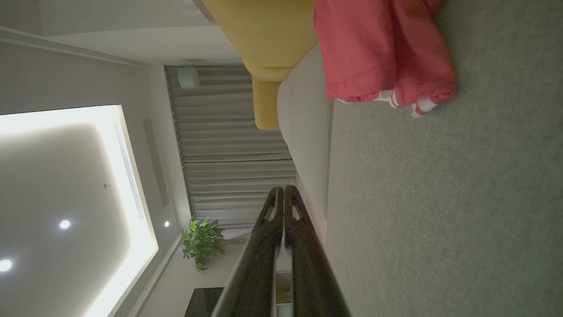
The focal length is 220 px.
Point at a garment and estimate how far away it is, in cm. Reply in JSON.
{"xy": [384, 51], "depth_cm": 13.4}
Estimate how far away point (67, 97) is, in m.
1.962
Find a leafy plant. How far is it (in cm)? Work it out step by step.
Pixel: (202, 237)
Opposite edges: (184, 257), (218, 228)
Span in the image = sqrt((218 - 184)**2 + (257 - 228)**2) = 45 px
Physical span ~ 72.2 cm
Depth = focal length * physical span / span in the image = 220 * 72.2 / 45 = 353.0 cm
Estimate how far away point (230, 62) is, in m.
3.277
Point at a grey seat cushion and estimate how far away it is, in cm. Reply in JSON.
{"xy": [309, 111], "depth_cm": 67.8}
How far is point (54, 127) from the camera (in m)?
1.963
